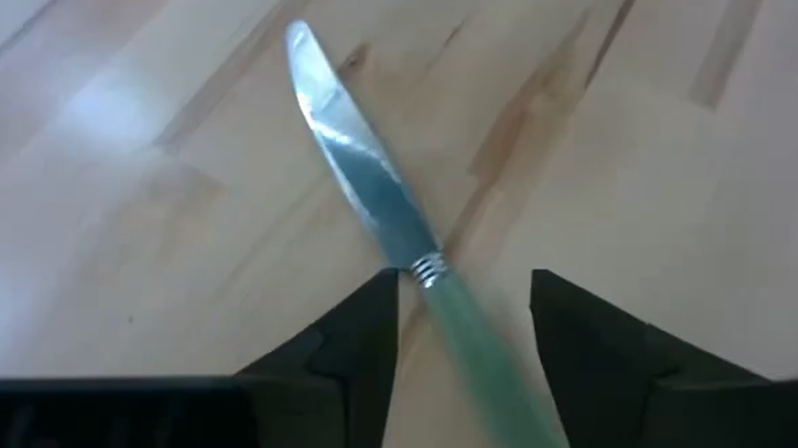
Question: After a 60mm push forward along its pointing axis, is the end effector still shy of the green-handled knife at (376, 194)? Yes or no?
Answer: No.

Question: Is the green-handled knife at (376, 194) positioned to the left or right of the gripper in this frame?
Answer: Going by the photo, left.

